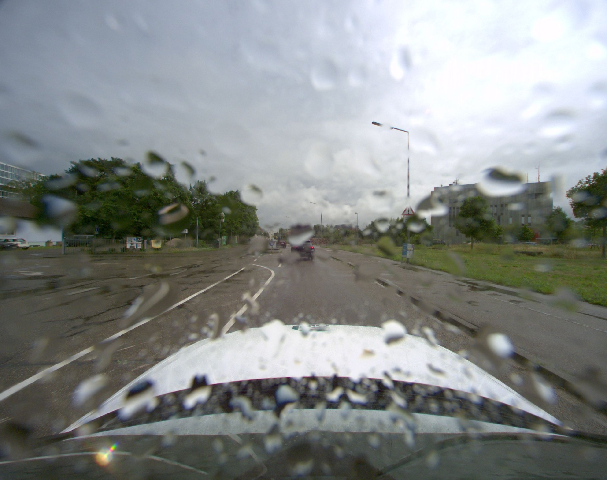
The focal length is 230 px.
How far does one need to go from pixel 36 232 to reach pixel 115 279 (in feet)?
145

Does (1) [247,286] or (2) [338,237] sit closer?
(1) [247,286]

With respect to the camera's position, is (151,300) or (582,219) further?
(582,219)

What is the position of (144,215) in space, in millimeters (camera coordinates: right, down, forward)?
(-15352, -2149, 21382)

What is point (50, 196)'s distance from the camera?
2074 inches

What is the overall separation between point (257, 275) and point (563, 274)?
42.1ft

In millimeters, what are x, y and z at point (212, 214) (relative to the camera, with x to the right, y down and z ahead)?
(-13286, -3285, 31618)

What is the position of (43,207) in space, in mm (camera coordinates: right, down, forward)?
(-54772, -6426, 47060)

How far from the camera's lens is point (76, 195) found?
4589 centimetres

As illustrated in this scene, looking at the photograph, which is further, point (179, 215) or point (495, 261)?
point (179, 215)

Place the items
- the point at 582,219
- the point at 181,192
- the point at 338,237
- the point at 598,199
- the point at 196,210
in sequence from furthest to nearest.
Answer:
the point at 338,237 > the point at 196,210 > the point at 181,192 > the point at 582,219 > the point at 598,199

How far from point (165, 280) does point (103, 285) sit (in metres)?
1.93

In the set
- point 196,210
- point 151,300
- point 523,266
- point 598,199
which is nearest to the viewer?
point 151,300

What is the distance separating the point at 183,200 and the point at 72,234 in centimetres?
3815

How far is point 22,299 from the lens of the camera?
633 cm

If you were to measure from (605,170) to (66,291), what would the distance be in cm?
3042

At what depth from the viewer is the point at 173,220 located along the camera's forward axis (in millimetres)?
25545

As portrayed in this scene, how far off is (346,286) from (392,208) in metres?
8.88

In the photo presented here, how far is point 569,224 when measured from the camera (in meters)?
39.1

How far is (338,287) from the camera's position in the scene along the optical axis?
745cm

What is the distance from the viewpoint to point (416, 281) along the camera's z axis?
309 inches

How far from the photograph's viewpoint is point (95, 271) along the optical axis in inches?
461

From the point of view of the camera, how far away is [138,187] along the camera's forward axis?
2183 cm
